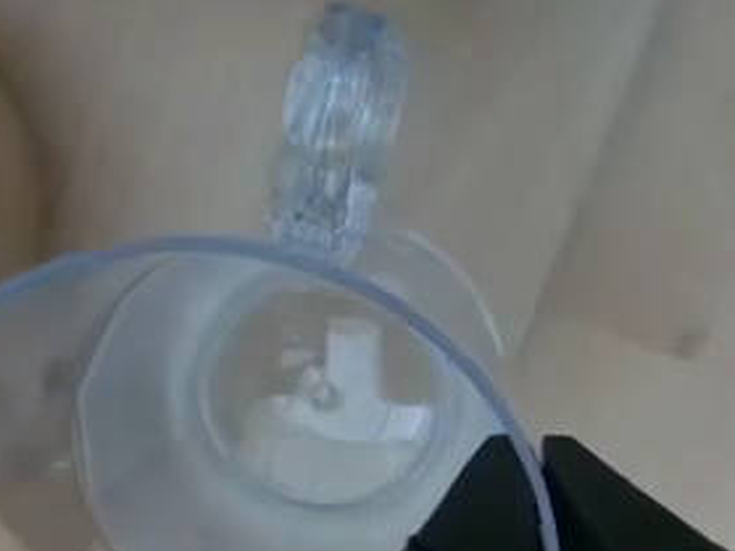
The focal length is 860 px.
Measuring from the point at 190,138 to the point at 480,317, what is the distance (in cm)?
7.9

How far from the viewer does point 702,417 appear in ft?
0.773

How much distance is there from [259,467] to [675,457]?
0.462 ft

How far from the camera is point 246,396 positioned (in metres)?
0.153

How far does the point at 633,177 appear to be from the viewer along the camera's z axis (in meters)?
0.233

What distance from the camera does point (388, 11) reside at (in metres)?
0.195

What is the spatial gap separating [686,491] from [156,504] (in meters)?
0.163

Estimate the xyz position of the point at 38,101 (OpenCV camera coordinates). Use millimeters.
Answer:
(-75, -40, 208)

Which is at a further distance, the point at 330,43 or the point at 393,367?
the point at 330,43

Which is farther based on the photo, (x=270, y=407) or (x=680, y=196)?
(x=680, y=196)

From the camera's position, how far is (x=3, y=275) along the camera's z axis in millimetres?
189

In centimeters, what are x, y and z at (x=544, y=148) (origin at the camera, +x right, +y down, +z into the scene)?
(4.0, -2.9, 19.3)

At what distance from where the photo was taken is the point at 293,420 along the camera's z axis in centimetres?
15.5

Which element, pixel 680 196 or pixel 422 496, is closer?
pixel 422 496

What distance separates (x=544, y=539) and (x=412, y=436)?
2.67 inches

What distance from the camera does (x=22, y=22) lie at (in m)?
0.207

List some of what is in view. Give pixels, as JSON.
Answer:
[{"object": "clear handled cup", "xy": [214, 420]}]

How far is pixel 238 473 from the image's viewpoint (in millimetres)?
148
